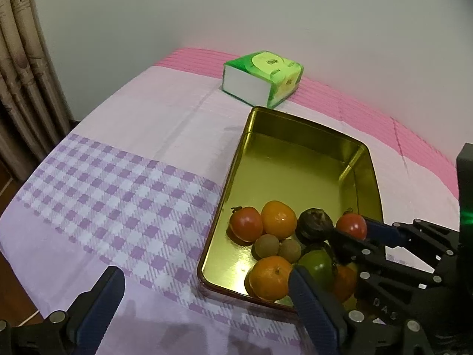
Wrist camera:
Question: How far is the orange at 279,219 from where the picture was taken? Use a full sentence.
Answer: The distance between the lens and the orange at 279,219 is 21.9cm.

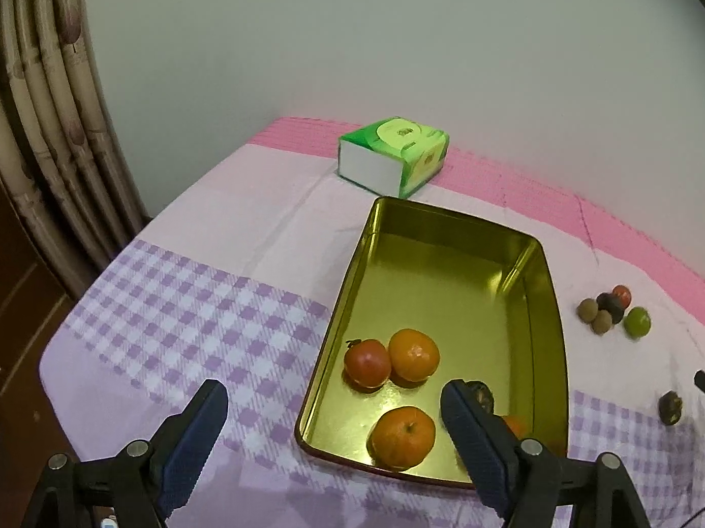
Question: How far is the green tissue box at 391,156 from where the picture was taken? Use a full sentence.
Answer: The distance between the lens and the green tissue box at 391,156 is 32.8cm.

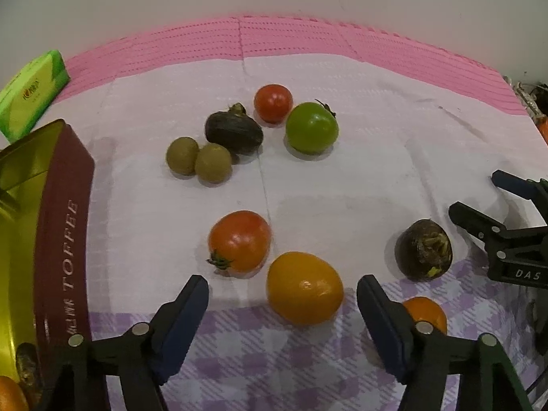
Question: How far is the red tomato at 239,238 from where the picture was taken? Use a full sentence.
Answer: The distance between the lens and the red tomato at 239,238 is 11.8cm.

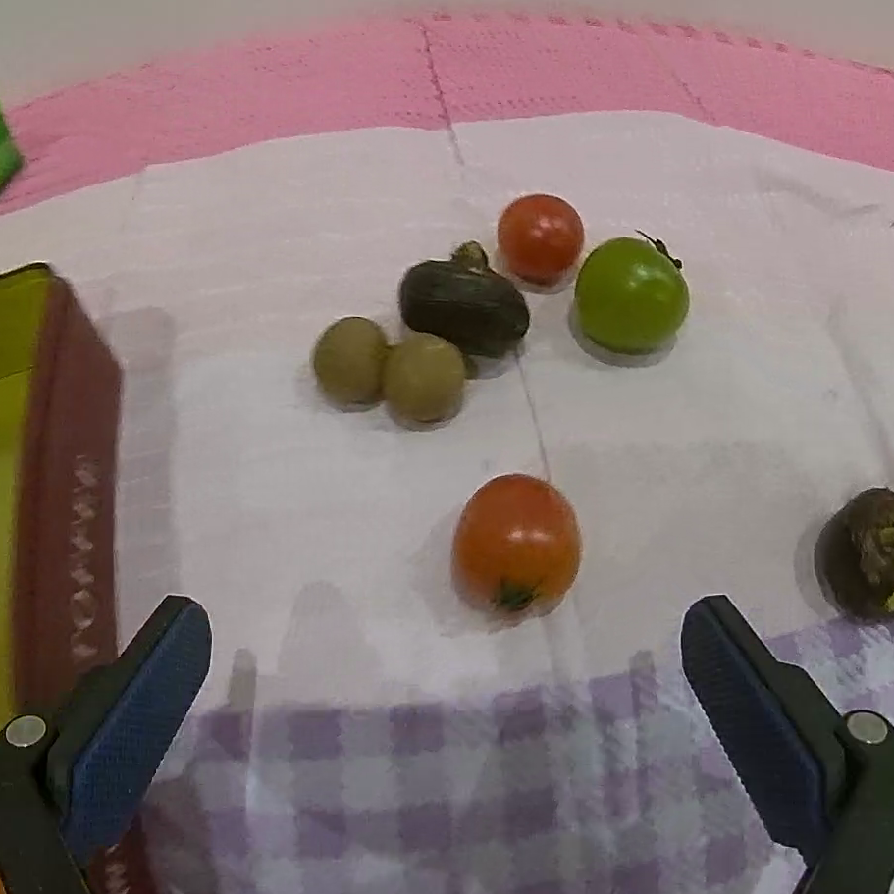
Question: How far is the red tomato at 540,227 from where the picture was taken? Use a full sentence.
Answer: The distance between the lens and the red tomato at 540,227 is 19.6cm.

